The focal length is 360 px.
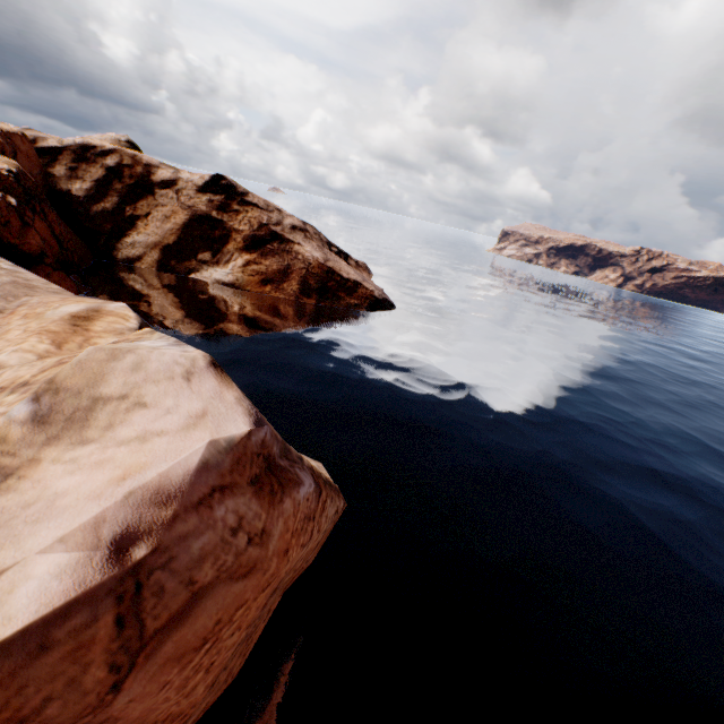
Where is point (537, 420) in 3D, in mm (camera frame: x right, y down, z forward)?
(11480, 3802, 23625)

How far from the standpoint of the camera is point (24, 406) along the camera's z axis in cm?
433

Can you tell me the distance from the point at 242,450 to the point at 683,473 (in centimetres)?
2704

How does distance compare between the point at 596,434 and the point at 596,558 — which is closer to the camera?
the point at 596,558

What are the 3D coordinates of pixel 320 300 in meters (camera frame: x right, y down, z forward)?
(-4.16, -6.22, 36.50)

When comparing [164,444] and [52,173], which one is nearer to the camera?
[164,444]

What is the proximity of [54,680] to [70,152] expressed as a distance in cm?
4530

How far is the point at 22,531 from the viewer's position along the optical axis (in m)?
3.39

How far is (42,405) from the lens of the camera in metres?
4.37

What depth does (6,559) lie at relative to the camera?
3145 mm

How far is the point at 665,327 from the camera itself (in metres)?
71.8

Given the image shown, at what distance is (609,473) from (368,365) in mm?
15442

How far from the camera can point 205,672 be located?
15.3 feet

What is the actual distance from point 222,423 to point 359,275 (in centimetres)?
3687

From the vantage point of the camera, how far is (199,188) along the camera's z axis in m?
35.5

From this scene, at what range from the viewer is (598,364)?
125 feet

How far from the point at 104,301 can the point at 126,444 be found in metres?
5.34

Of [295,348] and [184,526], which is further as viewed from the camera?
[295,348]

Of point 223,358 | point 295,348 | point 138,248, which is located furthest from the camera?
point 138,248

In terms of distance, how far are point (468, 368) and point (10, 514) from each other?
28599 millimetres

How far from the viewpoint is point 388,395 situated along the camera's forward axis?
22.3m

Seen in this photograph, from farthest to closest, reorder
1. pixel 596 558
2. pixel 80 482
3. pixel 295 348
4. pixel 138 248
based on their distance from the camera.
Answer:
pixel 138 248 > pixel 295 348 > pixel 596 558 > pixel 80 482

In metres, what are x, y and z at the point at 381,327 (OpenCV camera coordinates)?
(1.86, -3.24, 34.03)
